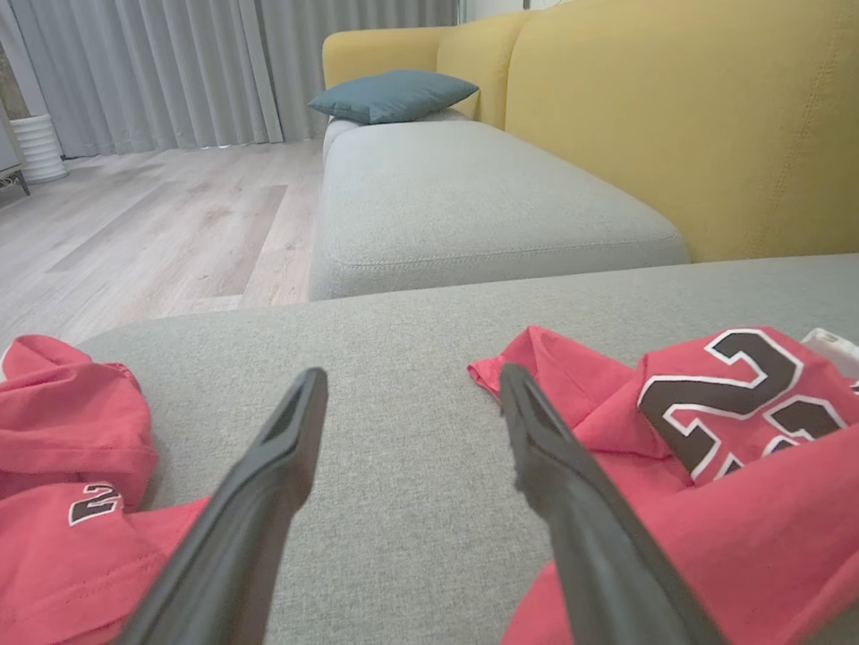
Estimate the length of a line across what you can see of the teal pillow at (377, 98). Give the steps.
Physical span ≈ 66.0 cm
Edges: (309, 106), (477, 87)
Span in the image = sqrt((477 - 309)^2 + (106 - 87)^2) = 169 px
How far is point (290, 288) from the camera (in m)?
1.268
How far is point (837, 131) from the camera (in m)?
0.503
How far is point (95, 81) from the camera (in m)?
3.054
